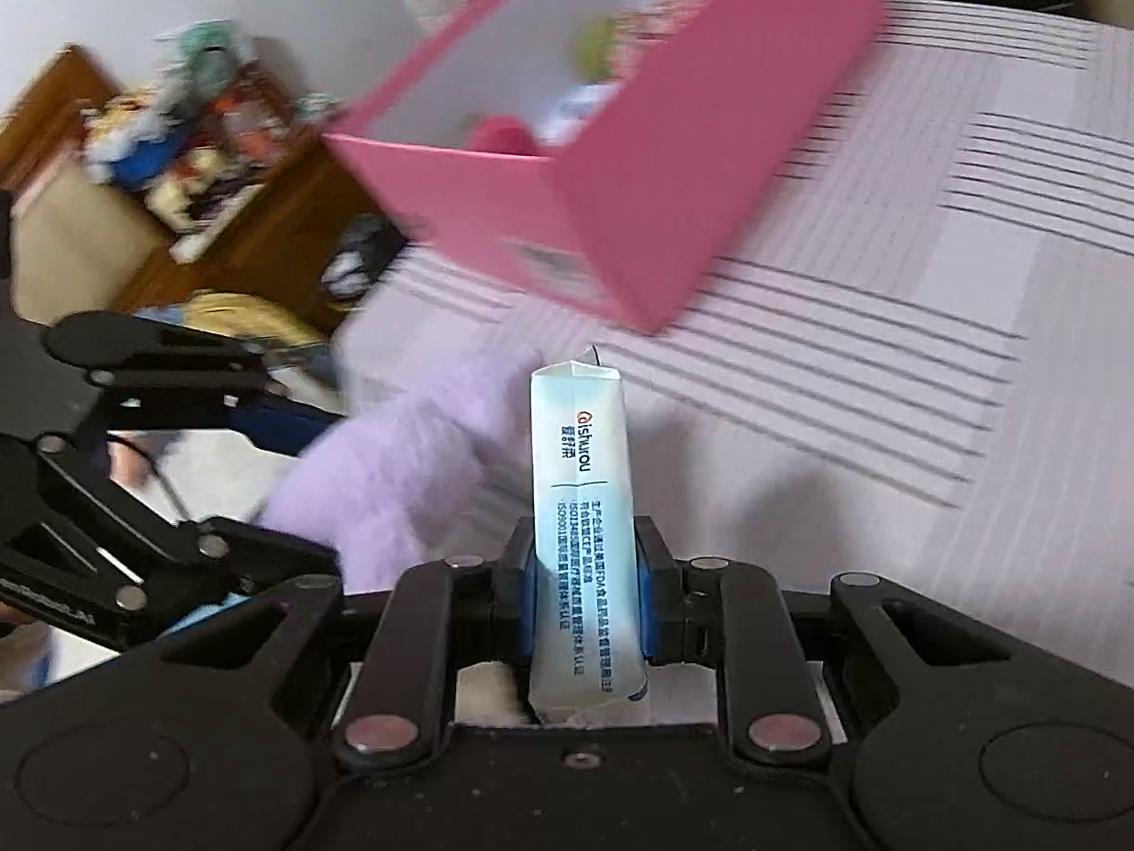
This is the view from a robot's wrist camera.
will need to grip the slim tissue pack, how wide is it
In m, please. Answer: Close to 0.020 m.
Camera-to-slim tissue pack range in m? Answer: Around 0.131 m.
